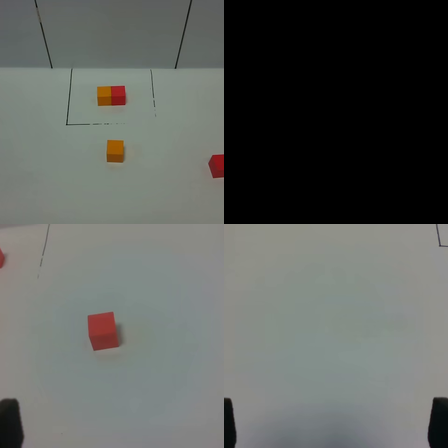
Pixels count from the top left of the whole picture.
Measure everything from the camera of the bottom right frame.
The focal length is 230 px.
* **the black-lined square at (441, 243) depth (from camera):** 17.3 in
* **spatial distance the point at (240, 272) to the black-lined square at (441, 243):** 14.6 in
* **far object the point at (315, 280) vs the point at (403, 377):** The point at (315, 280)
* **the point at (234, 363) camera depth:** 12.7 in
